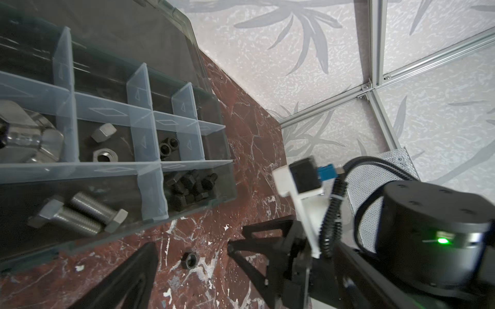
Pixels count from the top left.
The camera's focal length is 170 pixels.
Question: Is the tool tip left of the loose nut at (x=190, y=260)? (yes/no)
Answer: no

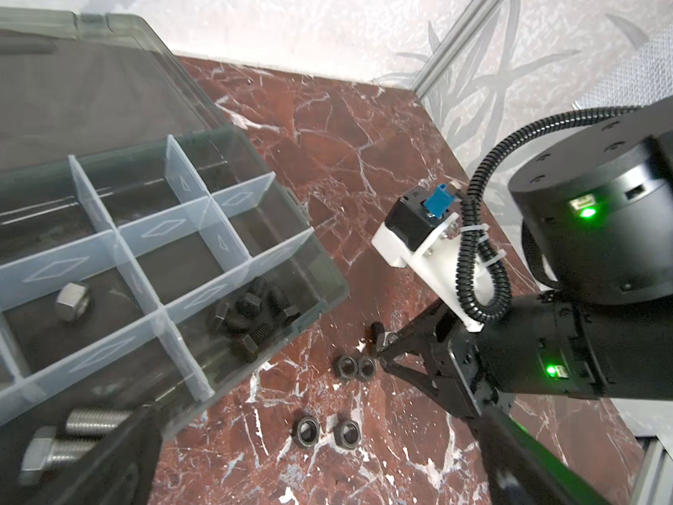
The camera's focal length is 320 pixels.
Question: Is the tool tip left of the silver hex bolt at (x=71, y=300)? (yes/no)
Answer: no

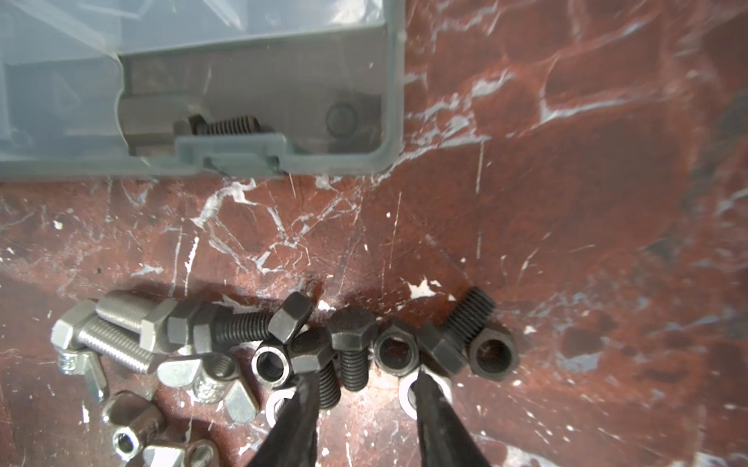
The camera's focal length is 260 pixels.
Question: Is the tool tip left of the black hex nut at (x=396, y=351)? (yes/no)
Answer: yes

